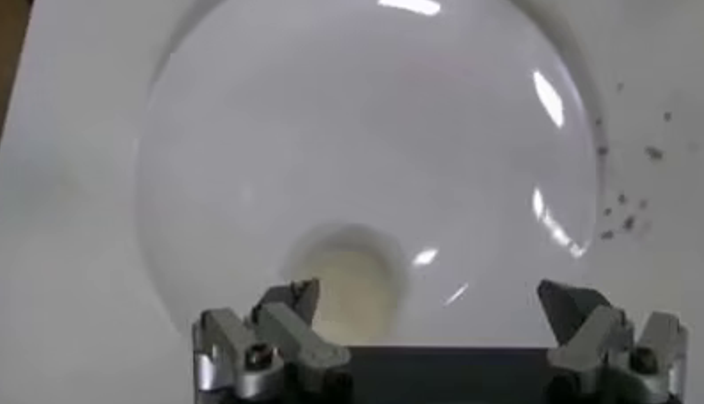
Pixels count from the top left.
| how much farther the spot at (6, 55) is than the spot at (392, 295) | 69.6 cm. |
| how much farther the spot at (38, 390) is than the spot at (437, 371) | 27.7 cm. |
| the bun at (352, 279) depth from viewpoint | 42.6 cm. |
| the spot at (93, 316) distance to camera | 42.8 cm. |
